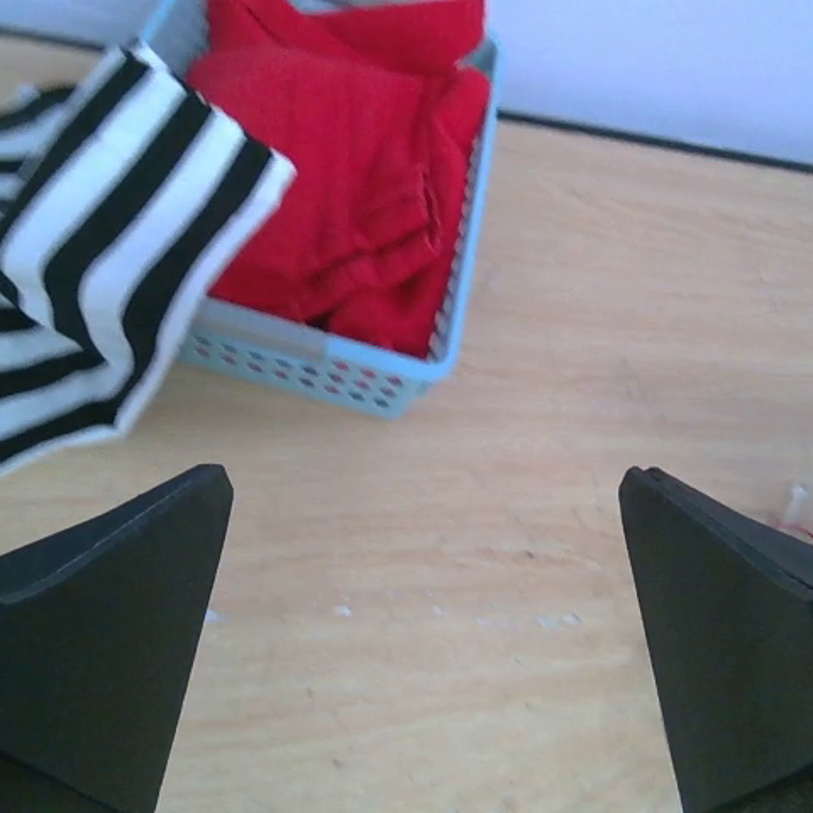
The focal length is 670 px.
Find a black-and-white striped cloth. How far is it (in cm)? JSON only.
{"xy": [60, 229], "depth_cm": 30.3}
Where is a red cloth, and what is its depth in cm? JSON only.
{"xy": [361, 94], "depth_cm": 43.2}
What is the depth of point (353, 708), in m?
0.33
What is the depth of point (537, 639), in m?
0.37
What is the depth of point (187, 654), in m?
0.12
